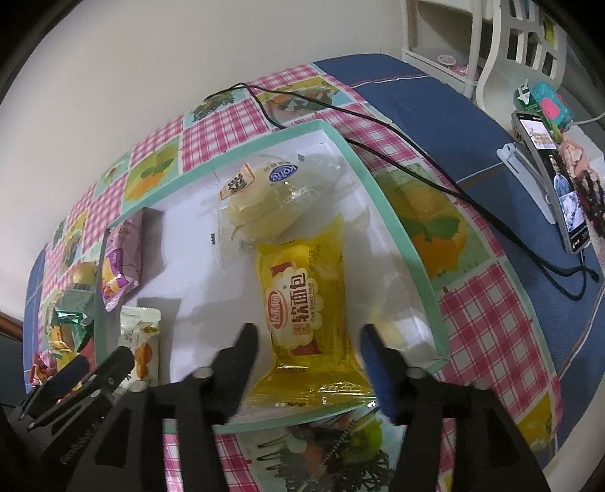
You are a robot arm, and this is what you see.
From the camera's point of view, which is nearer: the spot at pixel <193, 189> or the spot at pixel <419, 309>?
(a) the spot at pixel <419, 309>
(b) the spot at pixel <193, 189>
a

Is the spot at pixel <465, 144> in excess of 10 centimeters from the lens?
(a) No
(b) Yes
b

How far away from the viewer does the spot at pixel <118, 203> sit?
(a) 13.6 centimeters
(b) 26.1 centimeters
b

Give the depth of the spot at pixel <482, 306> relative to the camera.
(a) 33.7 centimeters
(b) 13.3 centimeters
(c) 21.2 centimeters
b

